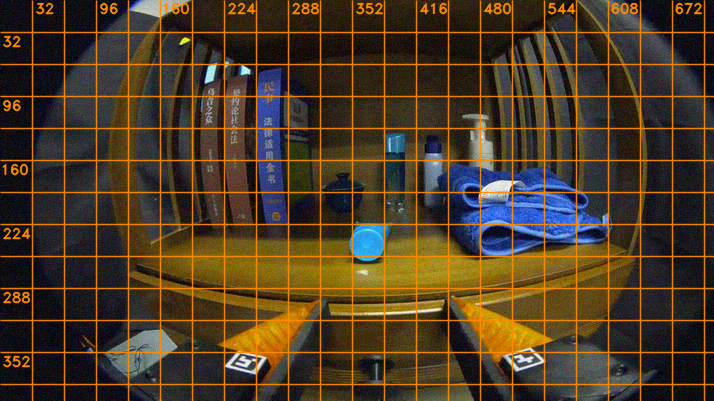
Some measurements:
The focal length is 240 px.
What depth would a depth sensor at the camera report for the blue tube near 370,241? 20 cm
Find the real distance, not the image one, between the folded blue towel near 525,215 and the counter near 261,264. 25 cm
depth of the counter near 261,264 21 cm
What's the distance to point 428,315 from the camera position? 13 cm
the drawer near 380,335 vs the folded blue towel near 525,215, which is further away The folded blue towel
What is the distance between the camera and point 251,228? 34 cm
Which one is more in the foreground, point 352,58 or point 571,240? Point 571,240
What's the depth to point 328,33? 34 cm
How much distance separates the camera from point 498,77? 39 cm
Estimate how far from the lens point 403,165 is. 40 cm
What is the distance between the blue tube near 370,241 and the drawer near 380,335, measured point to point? 9 cm
